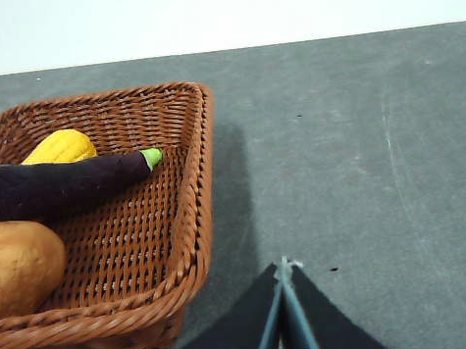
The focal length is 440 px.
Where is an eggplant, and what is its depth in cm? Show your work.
Location: (55, 186)
Edge pixels: (55, 163), (60, 219)
Apparent size = sqrt((60 - 55)^2 + (219 - 163)^2) = 56 px
Real size: about 3.9 cm
Distance = focal length * real size / apparent size = 440 * 3.9 / 56 = 30.6 cm
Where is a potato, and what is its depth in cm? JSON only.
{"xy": [5, 268], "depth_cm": 23.0}
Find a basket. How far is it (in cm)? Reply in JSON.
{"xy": [186, 200], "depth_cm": 26.6}
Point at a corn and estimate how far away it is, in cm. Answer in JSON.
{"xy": [59, 146], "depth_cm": 34.9}
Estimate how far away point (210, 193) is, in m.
0.278
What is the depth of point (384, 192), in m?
0.357
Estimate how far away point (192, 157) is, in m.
0.304
